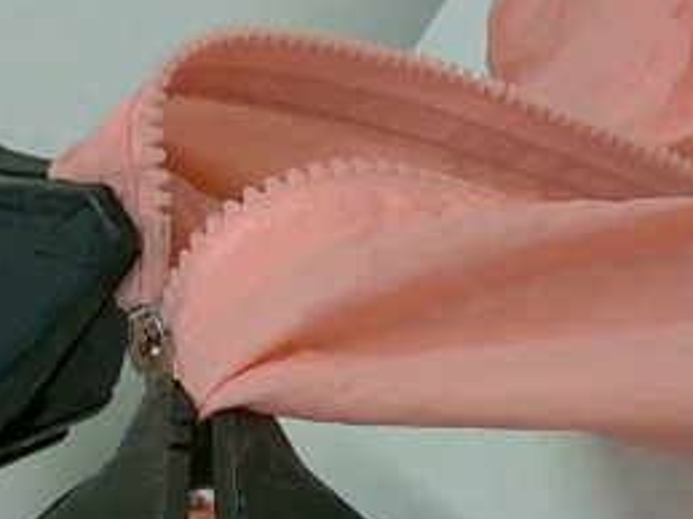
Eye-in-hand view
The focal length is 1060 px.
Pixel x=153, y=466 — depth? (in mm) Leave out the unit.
106
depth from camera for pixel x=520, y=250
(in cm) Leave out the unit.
16.9
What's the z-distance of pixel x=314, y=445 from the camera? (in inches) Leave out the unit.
23.1
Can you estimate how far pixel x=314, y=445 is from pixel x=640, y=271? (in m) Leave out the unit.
0.418
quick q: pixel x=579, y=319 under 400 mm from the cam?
Yes.
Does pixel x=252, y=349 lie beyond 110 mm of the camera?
Yes.
